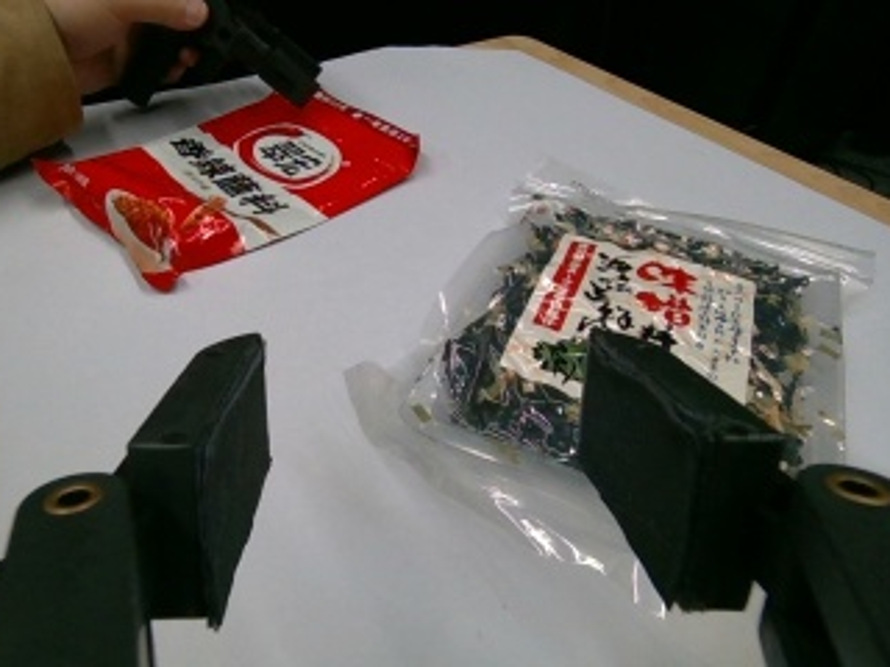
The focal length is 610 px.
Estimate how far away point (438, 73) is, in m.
0.543
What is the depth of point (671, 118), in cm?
50.6
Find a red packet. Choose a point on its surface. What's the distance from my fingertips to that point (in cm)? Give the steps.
Where the fingertips would meet: pixel (422, 369), depth ~ 11.2 cm
Red packet: pixel (212, 190), depth ~ 37.9 cm
Ahead = object depth - fingertip depth = 37.9 - 11.2 = 26.7 cm
Right of the fingertips ~ -11.0 cm
Down from the fingertips ~ -9.7 cm
Straight-line distance = sqrt(ahead**2 + right**2 + down**2) = sqrt(26.7**2 + (-11.0)**2 + (-9.7)**2) = 30.5 cm
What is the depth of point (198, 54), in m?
0.438
